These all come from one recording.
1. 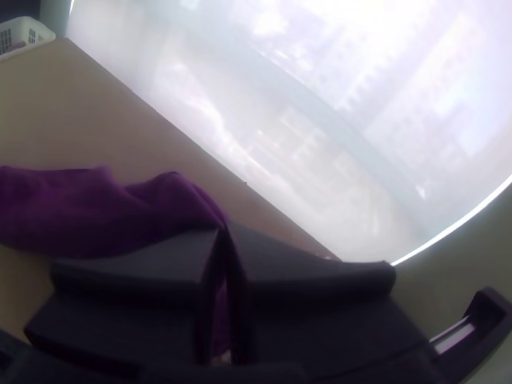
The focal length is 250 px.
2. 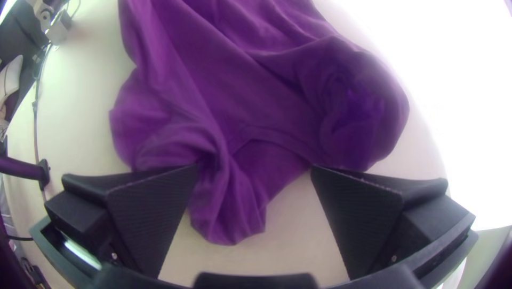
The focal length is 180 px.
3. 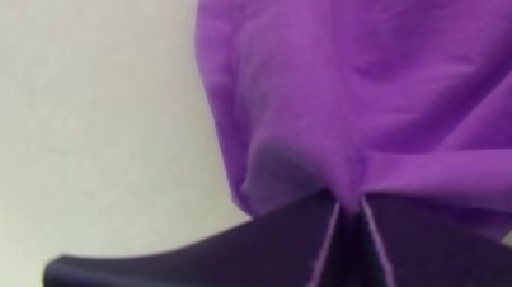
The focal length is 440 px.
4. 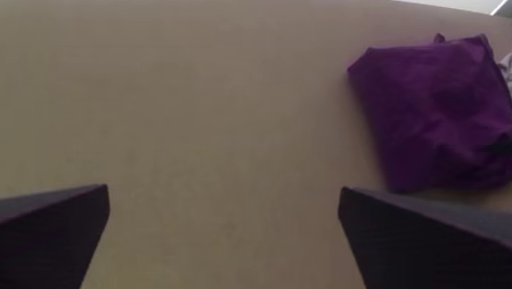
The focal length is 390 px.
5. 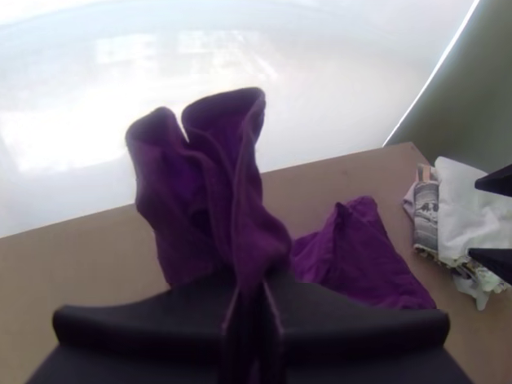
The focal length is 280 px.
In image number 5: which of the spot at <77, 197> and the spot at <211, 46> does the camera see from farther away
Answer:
The more distant is the spot at <77, 197>.
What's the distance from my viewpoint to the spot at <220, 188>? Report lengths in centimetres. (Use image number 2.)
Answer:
That's 15.6cm.
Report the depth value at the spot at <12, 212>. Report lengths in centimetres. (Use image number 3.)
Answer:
Its depth is about 26.6cm.
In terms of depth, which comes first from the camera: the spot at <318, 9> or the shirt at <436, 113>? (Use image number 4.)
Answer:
The shirt at <436, 113> is closest.
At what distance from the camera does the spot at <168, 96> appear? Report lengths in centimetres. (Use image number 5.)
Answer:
About 52.9cm from the camera.
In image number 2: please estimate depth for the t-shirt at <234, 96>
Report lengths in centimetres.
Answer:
Estimated at 18.4cm.
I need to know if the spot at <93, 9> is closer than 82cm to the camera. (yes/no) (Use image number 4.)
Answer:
yes
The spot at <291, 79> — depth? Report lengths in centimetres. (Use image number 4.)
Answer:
46.7cm.
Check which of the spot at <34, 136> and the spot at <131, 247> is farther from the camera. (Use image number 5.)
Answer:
The spot at <34, 136> is the more distant one.
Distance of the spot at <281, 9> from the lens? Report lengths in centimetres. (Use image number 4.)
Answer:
About 51.4cm.
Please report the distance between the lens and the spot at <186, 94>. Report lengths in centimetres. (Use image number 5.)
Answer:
54.4cm, roughly.
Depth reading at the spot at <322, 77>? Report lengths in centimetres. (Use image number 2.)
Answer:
Estimated at 16.7cm.
